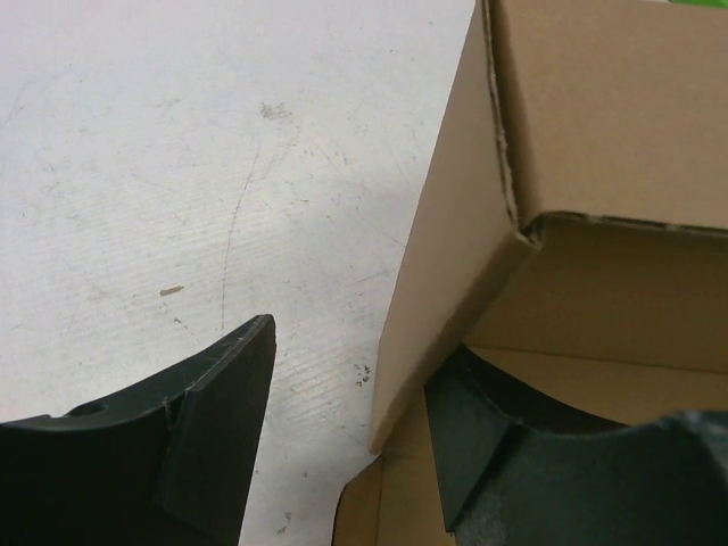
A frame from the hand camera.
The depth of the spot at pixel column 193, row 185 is twenty-six centimetres.
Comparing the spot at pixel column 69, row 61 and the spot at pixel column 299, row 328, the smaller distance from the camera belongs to the spot at pixel column 299, row 328.
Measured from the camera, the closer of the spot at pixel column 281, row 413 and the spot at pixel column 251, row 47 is the spot at pixel column 281, row 413.
